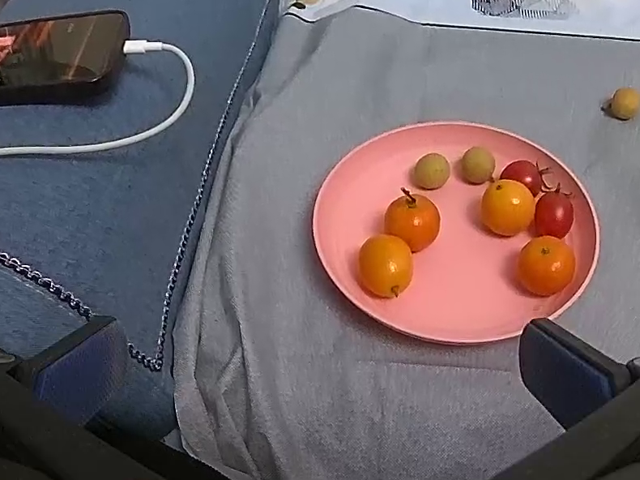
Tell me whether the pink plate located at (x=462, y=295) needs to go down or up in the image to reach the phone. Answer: up
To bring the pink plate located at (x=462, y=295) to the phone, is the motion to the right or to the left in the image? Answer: left
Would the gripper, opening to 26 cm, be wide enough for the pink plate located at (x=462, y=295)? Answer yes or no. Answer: yes
